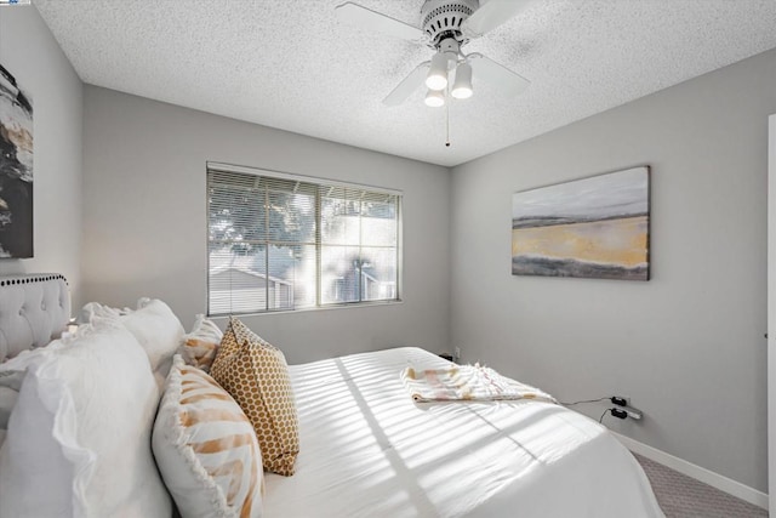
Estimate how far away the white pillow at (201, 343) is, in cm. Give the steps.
Edges: (211, 320), (191, 365)
Actual span: about 21.4 cm
Span in the image = sqrt((211 - 191)^2 + (365 - 320)^2) = 49 px
Focal length: about 320 px
Distance = focal length * actual span / span in the image = 320 * 21.4 / 49 = 139.8 cm
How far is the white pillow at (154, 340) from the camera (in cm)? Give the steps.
Edges: (119, 317), (162, 389)
Actual span: about 34.1 cm
Span in the image = sqrt((162 - 119)^2 + (389 - 317)^2) = 84 px
Distance = focal length * actual span / span in the image = 320 * 34.1 / 84 = 129.9 cm
